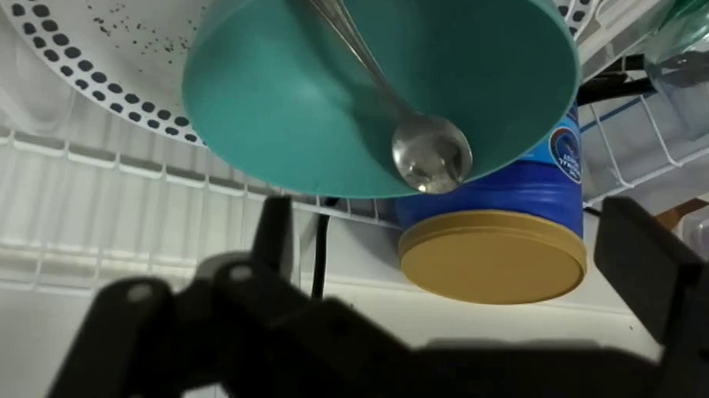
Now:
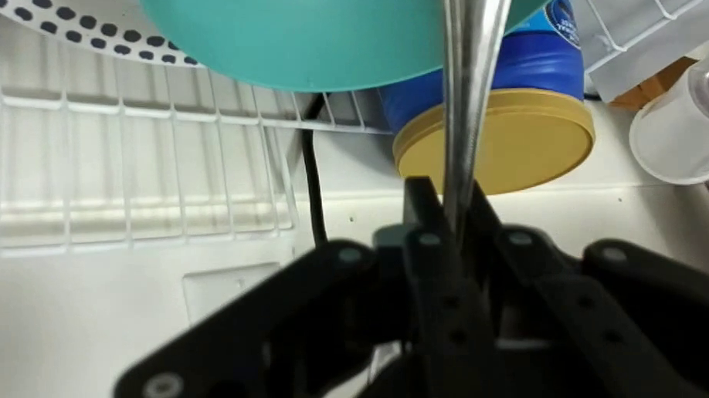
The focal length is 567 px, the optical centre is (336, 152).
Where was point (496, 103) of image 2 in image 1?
[493, 222]
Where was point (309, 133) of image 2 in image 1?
[325, 218]
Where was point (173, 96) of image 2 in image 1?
[210, 169]
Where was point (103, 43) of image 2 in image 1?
[157, 124]
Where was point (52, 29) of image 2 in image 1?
[119, 109]
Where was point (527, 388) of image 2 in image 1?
on the gripper
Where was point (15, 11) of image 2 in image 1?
[93, 93]
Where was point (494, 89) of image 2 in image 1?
[493, 209]
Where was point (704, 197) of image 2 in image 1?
out of view
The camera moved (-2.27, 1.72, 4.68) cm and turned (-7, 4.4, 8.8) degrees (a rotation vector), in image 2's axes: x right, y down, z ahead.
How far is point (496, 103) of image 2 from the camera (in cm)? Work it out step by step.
In image 1: (493, 222)
Lens distortion: small
Without the rotation = (493, 222) rotated by (7, -4.4, -8.8) degrees = (450, 131)
Shift in x = 450 - 496 = -46 px
Pixels from centre = 450 - 336 = 114 px
Depth = (focal length · move right - pixels from centre · move ahead) / shift = (567 · (-2.27) - 114 · 4.68) / (-46) = (-1287.09 - 533.52) / (-46) = -1820.61 / (-46) = 39.6 cm
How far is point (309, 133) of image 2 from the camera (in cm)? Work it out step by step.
In image 1: (325, 218)
Lens distortion: small
Without the rotation = (325, 218) rotated by (7, -4.4, -8.8) degrees = (287, 153)
Shift in x = 287 - 309 = -22 px
Pixels from centre = 287 - 336 = -49 px
Depth = (focal length · move right - pixels from centre · move ahead) / shift = (567 · (-2.27) - (-49) · 4.68) / (-22) = (-1287.09 - (-229.32)) / (-22) = -1057.77 / (-22) = 48.1 cm
